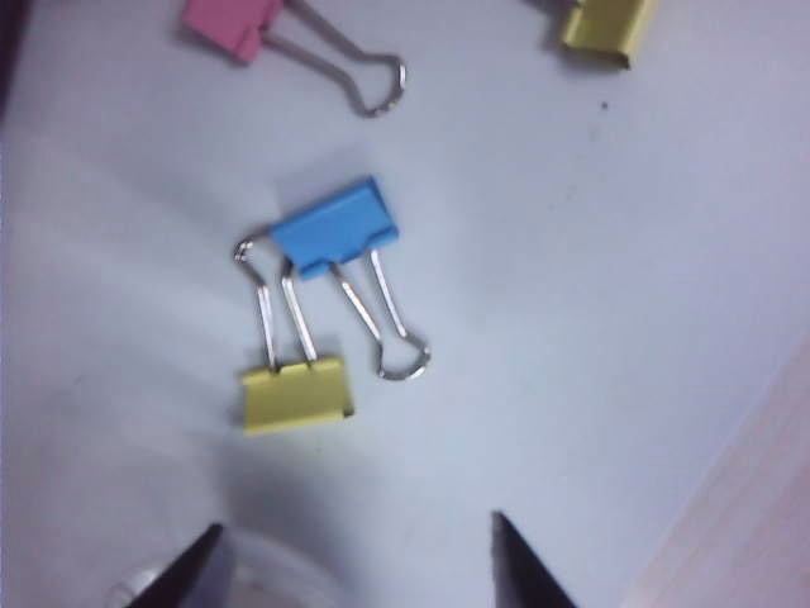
I want to know the distance between the gripper fingertips and the blue clip at x=349, y=222. (Unit: inches) A rough figure will do. Answer in JSON.
=> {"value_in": 3}
Where's the yellow clip at x=605, y=28 relative to the claw, left or right? Answer in JSON.
=> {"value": "right"}
Please report the distance between the lens and the yellow clip at x=605, y=28. (Unit: inches) A rough figure will do. Answer in JSON.
=> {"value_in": 5}
